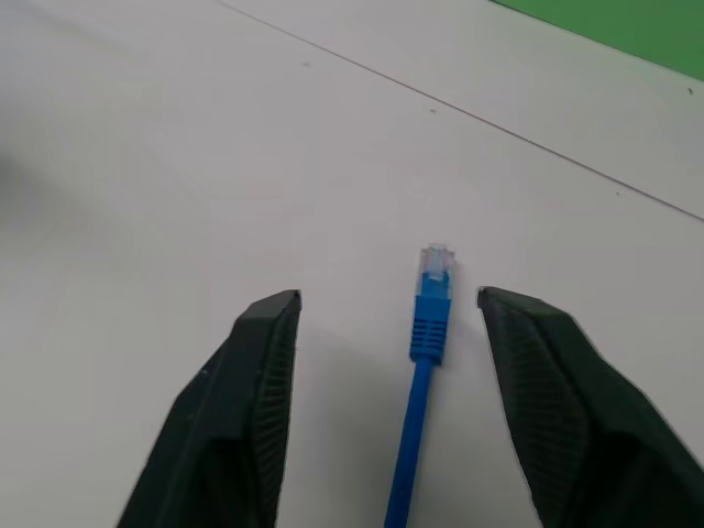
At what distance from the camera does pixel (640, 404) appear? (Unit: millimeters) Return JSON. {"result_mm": 62}
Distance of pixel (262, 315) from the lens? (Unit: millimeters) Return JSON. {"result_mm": 80}
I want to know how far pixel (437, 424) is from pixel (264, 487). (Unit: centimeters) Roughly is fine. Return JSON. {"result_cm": 7}
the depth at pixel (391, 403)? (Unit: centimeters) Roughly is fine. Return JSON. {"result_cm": 12}
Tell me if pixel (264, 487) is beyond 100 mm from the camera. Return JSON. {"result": false}
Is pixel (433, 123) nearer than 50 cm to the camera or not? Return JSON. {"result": true}
